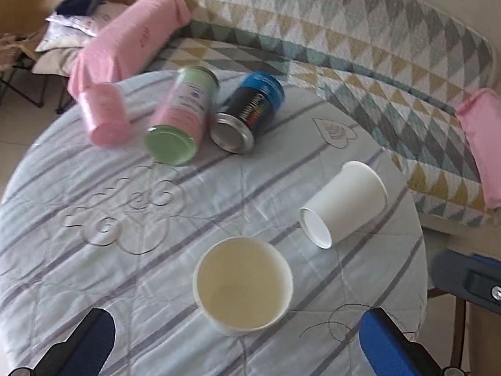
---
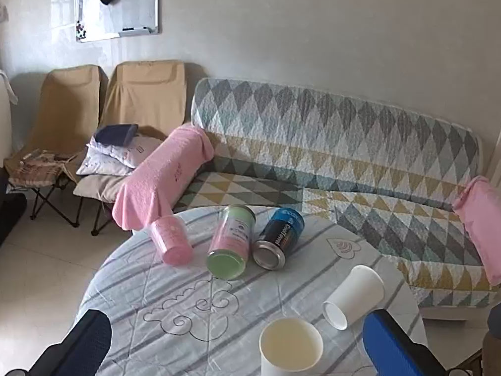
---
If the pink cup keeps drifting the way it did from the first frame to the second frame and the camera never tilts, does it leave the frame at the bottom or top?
bottom
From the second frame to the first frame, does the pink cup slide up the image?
yes
